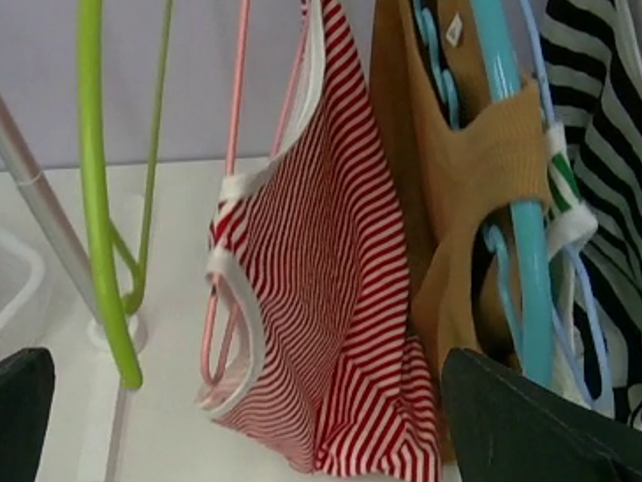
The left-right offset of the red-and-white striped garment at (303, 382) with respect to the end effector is 38 mm to the right.
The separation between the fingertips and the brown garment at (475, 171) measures 189 mm.
